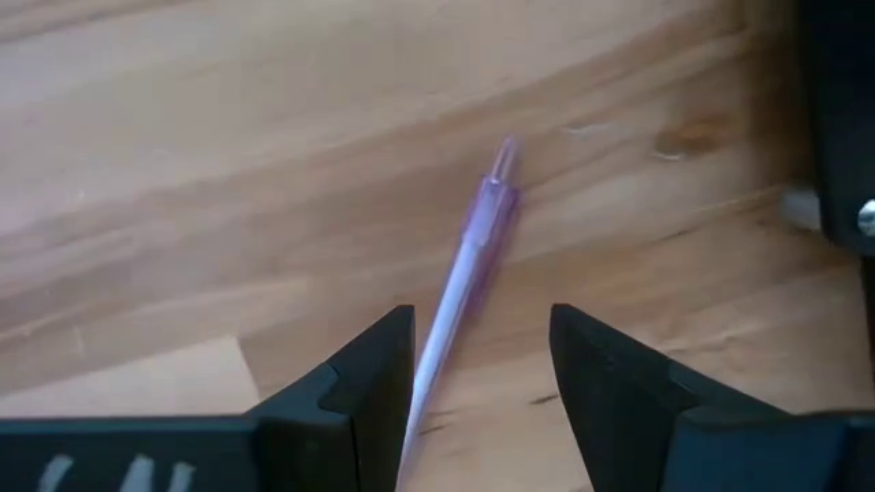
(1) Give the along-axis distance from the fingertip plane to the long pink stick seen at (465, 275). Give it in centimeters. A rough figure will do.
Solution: 4
